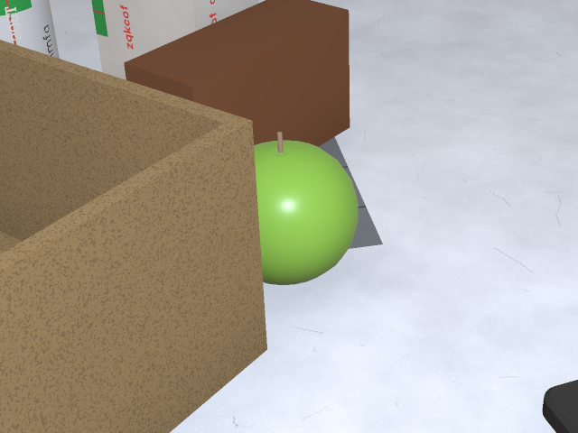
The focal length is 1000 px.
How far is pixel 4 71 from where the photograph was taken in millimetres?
486

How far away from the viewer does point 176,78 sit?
53.8cm

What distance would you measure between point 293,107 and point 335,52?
0.047m

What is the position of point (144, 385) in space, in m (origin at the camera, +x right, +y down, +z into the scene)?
(-0.058, 0.068, 0.402)

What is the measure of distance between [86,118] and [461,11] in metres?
0.451

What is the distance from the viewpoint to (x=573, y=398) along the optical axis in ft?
1.368

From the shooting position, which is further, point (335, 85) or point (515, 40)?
point (515, 40)

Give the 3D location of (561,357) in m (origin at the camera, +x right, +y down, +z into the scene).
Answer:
(0.124, 0.064, 0.457)

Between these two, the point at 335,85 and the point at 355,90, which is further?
the point at 355,90

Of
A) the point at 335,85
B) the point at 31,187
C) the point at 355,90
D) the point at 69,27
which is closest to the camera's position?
the point at 31,187

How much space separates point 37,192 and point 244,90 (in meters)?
0.128

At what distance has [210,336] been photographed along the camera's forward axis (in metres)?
0.429

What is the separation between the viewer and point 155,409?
0.413 meters

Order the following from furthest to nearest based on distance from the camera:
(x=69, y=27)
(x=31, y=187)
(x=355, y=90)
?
(x=69, y=27) > (x=355, y=90) > (x=31, y=187)

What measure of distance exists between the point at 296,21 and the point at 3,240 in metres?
0.214

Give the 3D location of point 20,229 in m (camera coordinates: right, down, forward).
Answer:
(-0.147, 0.007, 0.547)

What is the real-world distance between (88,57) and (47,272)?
465mm

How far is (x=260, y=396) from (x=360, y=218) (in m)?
0.153

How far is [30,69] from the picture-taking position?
47.2cm

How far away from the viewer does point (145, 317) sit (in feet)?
1.276

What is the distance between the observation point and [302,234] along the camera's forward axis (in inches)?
18.58

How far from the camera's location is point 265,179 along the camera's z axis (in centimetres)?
47.4

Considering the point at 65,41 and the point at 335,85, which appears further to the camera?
the point at 65,41
